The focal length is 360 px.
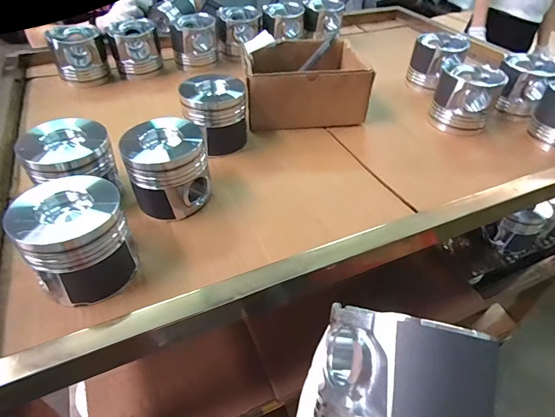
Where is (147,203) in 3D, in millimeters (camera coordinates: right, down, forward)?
(-158, -7, 441)

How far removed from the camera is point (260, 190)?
0.471m

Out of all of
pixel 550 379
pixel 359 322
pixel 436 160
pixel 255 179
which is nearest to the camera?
pixel 359 322

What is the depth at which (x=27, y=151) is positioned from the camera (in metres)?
0.394

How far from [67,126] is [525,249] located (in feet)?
2.607

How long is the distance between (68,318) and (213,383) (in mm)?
251

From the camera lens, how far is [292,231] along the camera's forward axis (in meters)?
0.427

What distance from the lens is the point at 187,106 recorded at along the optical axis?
0.502m

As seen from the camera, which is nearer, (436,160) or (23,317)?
(23,317)

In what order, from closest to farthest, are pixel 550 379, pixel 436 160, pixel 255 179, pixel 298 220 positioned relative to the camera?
pixel 298 220, pixel 255 179, pixel 436 160, pixel 550 379

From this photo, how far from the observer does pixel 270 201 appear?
0.455 metres

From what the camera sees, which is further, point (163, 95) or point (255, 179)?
point (163, 95)

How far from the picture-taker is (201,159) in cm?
44.8

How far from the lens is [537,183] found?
44.9cm

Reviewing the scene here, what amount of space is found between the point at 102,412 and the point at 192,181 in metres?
0.325

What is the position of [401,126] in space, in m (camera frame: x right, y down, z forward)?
(0.210, -0.139, 0.617)

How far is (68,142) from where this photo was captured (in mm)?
422

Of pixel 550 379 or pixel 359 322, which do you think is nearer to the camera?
pixel 359 322

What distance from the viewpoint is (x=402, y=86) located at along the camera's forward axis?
0.732 meters

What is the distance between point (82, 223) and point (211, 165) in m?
0.220

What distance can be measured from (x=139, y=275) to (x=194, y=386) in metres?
0.220

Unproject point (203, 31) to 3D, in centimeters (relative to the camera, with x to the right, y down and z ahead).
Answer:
(-15.1, -36.3, 74.5)

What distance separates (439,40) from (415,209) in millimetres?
423
